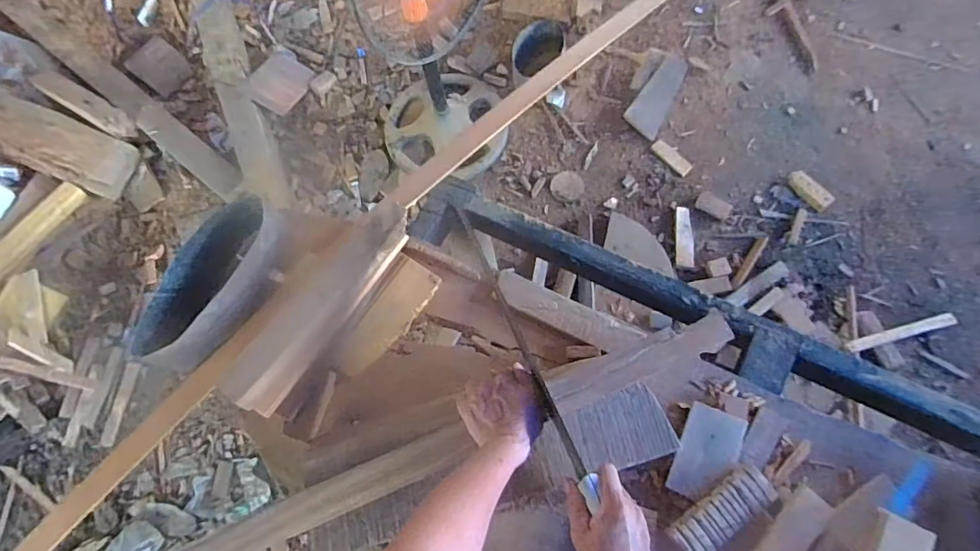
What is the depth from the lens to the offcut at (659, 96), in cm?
160.4
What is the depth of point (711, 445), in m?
0.633
